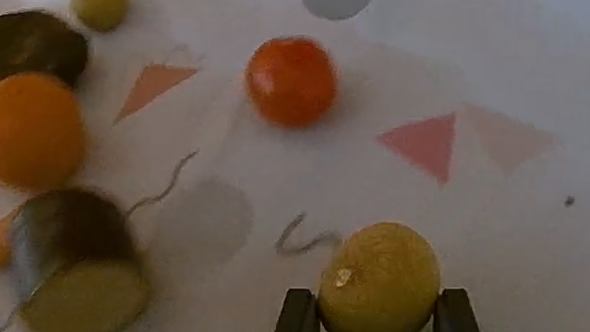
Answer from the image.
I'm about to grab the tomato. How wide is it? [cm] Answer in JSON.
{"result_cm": 3.0}
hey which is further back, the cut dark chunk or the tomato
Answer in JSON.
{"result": "tomato"}
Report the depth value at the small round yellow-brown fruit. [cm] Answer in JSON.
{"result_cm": 11.1}
